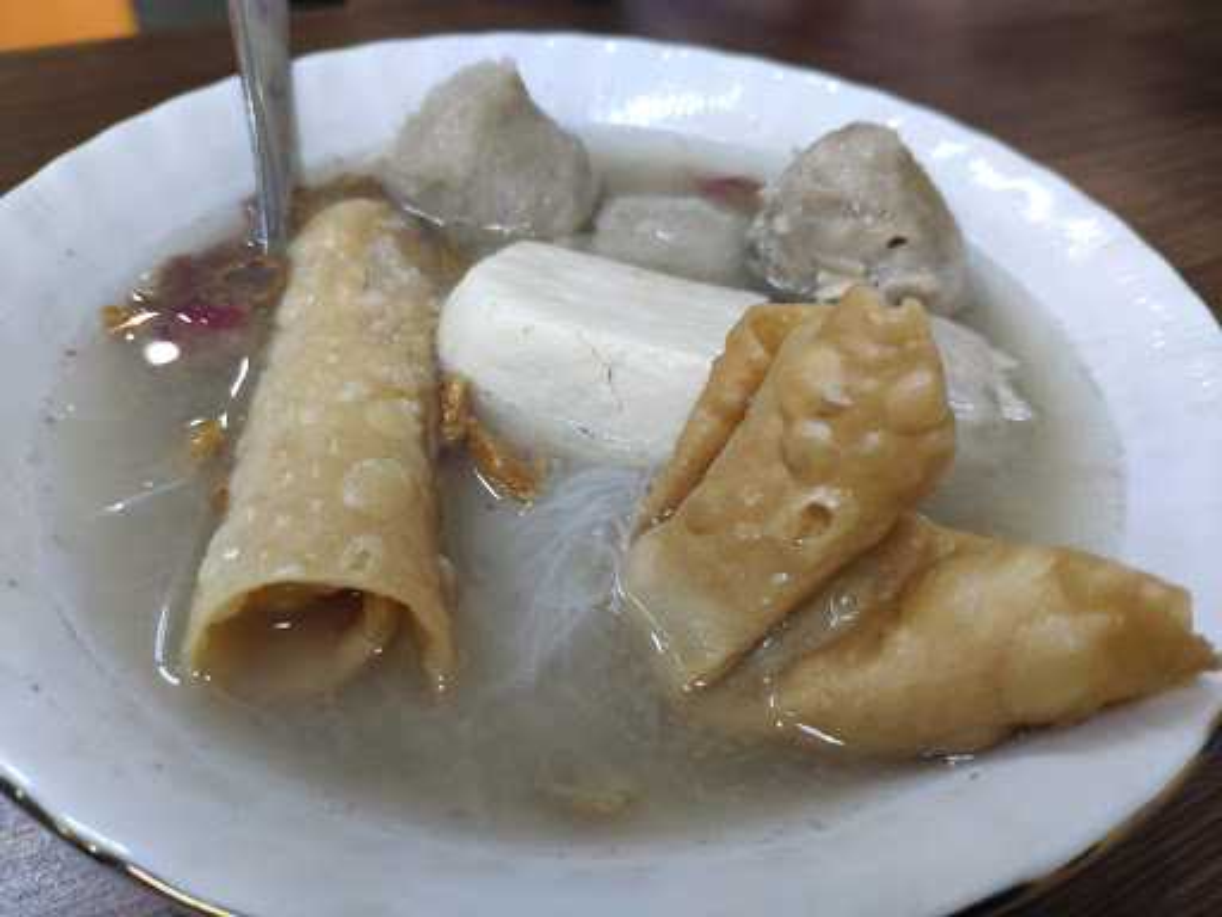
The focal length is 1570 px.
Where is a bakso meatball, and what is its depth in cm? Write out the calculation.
Position in the image: (860, 223)
Edges: (764, 199), (963, 251)
Size in pixels = √((963 − 764)² + (251 − 199)²) = 206 px
Real size ≈ 3.8 cm
Distance = focal length × real size ÷ size in pixels = 1570 × 3.8 ÷ 206 = 29.0 cm
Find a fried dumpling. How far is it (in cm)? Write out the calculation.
Position in the image: (786, 474)
Edges: (662, 669), (915, 306)
Size in pixels = √((915 − 662)² + (669 − 306)²) = 442 px
Real size ≈ 6.0 cm
Distance = focal length × real size ÷ size in pixels = 1570 × 6.0 ÷ 442 = 21.3 cm
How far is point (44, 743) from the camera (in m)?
0.199
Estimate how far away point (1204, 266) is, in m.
0.331
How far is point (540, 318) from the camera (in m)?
0.265
